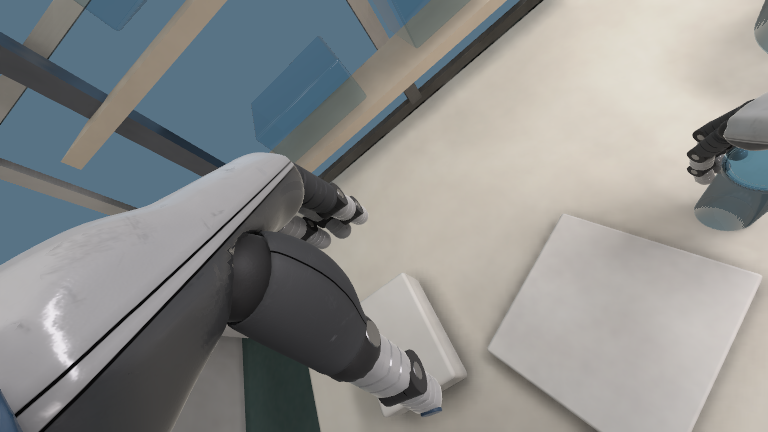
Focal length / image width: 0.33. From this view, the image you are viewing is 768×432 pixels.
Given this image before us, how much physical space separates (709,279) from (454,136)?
0.568m

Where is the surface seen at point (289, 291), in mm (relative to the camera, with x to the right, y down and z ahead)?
(-33, 27, 97)

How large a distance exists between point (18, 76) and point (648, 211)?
1.303m

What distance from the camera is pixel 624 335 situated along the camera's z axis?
0.419 meters

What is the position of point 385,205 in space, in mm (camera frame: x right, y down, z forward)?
(4, -31, 815)

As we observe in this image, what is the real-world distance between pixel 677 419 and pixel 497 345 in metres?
0.228

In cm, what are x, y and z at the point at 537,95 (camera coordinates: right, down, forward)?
(38.7, -30.4, 70.0)

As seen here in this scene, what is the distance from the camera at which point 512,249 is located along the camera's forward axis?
577 millimetres

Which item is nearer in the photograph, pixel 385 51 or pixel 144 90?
pixel 144 90

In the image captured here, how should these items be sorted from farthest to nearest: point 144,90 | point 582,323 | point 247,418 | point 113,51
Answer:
point 247,418
point 113,51
point 144,90
point 582,323

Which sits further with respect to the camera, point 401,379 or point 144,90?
point 144,90

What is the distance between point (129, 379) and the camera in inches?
2.29

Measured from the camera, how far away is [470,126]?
0.771 metres

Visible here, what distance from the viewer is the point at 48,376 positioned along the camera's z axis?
50mm

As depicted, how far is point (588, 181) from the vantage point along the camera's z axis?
21.84 inches

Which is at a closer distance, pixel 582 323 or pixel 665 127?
pixel 582 323

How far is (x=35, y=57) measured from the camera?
61.7cm

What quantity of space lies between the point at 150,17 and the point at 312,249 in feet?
3.240

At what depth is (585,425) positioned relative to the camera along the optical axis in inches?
16.41

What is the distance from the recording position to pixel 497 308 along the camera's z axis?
54.6cm

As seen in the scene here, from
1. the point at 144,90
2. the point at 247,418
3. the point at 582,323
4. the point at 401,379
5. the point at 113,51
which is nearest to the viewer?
the point at 401,379

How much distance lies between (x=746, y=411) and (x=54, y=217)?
1.734 m

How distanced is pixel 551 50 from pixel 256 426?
2407 mm
